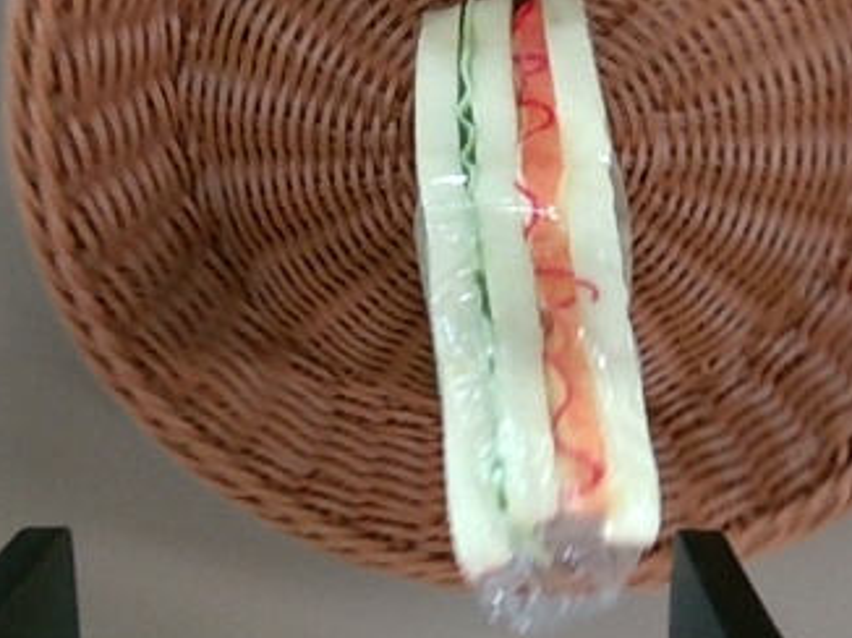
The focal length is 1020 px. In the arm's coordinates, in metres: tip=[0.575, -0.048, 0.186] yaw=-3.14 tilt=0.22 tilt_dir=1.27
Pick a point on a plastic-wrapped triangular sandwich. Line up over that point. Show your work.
Plastic-wrapped triangular sandwich: at (531, 288)
Where the gripper would land: (432, 277)
Error right in the picture: about 0.025 m
Error up in the picture: about 0.000 m
Picture right, in the arm's axes = (cos(yaw), sin(yaw)) = (cos(-3.14), sin(-3.14)) = (-1.000, -0.002)
Picture up, in the arm's axes = (-sin(yaw), cos(yaw)) = (0.002, -1.000)
Move = error right * picture right + error up * picture up = 0.025 * (-1.000, -0.002) + 0.000 * (0.002, -1.000) = (-0.025, 0.000) m
New position = tip + move = (0.575, -0.048) + (-0.025, 0.000) = (0.550, -0.048) m
Distance to move = sqrt((-0.025)^2 + 0.000^2) = 0.025 m
Lined up to begin with (within 0.02 m)? 0.025 >= 0.02, so no
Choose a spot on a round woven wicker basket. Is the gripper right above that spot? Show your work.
Round woven wicker basket: at (267, 207)
Where the gripper would land: (432, 277)
Error right in the picture: about -0.060 m
Error up in the picture: about -0.010 m, ignoring height (the point only appears above the landing spot because of the viewpoint)
Picture right, in the arm's axes = (cos(yaw), sin(yaw)) = (cos(-3.14), sin(-3.14)) = (-1.000, -0.002)
Picture up, in the arm's axes = (-sin(yaw), cos(yaw)) = (0.002, -1.000)
Move = error right * picture right + error up * picture up = -0.060 * (-1.000, -0.002) + (-0.010) * (0.002, -1.000) = (0.060, 0.010) m
New position = tip + move = (0.575, -0.048) + (0.060, 0.010) = (0.635, -0.038) m
Distance to move = sqrt(0.060^2 + 0.010^2) = 0.061 m
Lined up (within 0.02 m)? 0.061 >= 0.02, so no
